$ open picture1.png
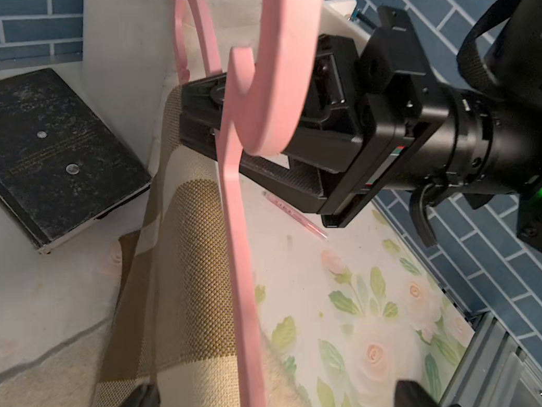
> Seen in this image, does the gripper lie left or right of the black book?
Right
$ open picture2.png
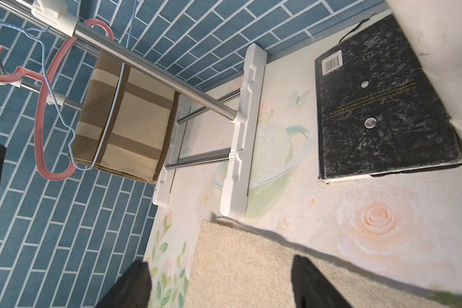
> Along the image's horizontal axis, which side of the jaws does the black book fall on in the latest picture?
Right
